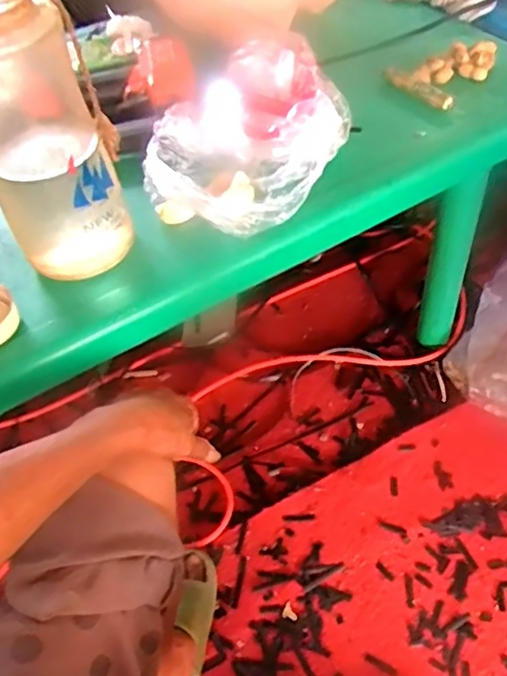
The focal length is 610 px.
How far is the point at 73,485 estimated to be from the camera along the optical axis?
0.42m

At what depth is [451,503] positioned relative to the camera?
90.6 cm

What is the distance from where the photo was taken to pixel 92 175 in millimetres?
508

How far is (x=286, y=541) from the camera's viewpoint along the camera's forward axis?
2.901 feet

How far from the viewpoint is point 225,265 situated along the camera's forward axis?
1.895 feet

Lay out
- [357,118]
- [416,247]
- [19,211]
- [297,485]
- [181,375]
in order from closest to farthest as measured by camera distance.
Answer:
[19,211] → [357,118] → [297,485] → [181,375] → [416,247]

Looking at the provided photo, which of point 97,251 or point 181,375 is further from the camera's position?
point 181,375

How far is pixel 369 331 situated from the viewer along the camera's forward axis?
1165 millimetres

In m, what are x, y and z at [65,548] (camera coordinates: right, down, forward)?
(-0.139, 0.156, 0.442)

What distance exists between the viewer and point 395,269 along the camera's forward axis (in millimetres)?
1260

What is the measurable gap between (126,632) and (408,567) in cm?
52.3

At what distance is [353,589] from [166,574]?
442mm

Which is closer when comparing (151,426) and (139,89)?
(151,426)

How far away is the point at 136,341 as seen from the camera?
0.55 m

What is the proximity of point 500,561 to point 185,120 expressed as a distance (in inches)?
28.34

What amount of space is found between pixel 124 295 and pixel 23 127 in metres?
0.16

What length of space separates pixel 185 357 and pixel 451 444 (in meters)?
0.50

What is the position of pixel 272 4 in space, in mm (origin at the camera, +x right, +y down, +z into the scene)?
(24, -405, 767)

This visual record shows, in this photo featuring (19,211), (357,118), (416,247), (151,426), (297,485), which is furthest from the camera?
(416,247)

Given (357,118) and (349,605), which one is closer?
(357,118)

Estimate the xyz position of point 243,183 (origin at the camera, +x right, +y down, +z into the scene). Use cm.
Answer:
(-1.0, -14.8, 59.9)

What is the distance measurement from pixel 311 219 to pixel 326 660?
0.58 meters

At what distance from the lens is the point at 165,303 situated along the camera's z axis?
0.56 metres
